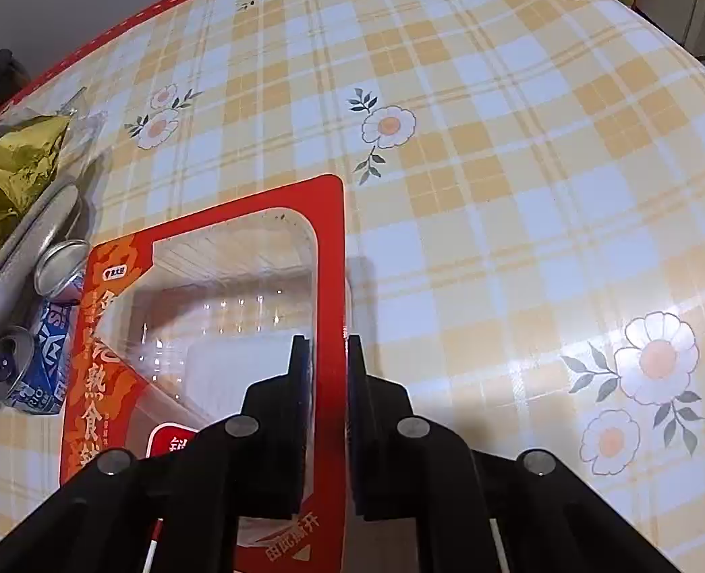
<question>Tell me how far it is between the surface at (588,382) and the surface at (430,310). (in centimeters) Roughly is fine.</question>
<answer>The distance is about 8 cm.</answer>
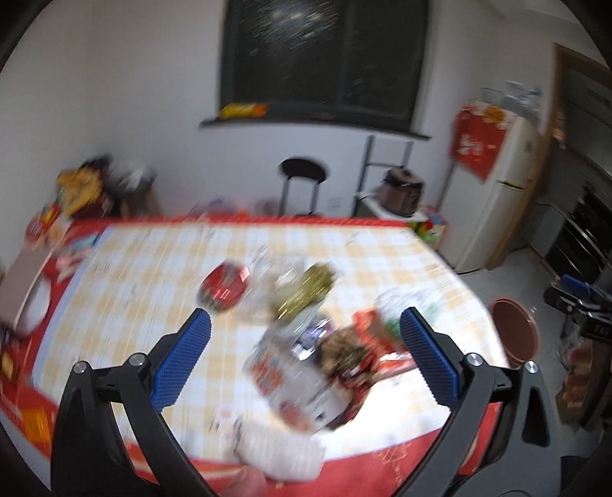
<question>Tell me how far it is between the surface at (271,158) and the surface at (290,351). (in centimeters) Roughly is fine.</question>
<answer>The distance is about 125 cm.</answer>
